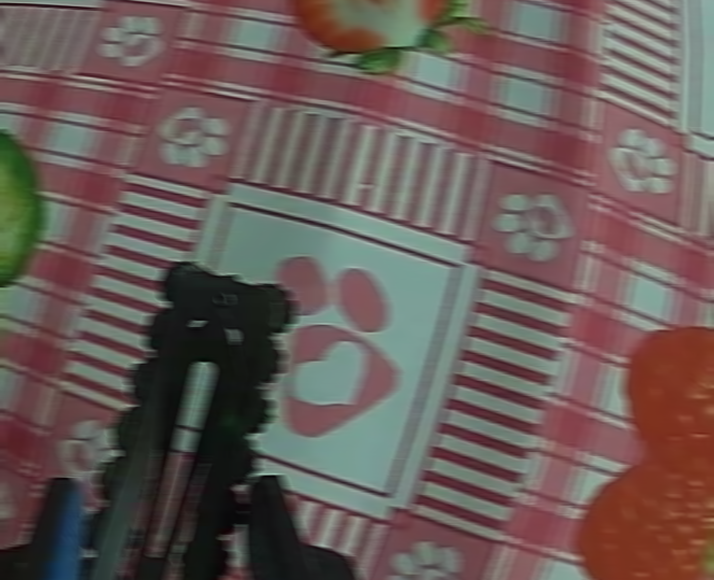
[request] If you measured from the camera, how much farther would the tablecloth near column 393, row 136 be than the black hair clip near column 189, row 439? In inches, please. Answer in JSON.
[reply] {"estimate_in": 2.2}
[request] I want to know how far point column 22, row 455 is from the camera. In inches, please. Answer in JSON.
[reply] {"estimate_in": 6.6}
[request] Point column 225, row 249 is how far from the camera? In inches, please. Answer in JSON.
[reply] {"estimate_in": 6.9}
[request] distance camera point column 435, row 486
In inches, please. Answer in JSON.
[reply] {"estimate_in": 6.5}
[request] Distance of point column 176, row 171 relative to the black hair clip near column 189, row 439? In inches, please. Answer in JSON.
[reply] {"estimate_in": 3.4}
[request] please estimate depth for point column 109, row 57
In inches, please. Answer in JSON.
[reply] {"estimate_in": 7.4}
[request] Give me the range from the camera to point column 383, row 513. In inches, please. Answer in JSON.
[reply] {"estimate_in": 6.5}
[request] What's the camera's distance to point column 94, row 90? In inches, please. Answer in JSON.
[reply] {"estimate_in": 7.3}
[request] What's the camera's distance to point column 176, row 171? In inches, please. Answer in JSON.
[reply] {"estimate_in": 7.1}
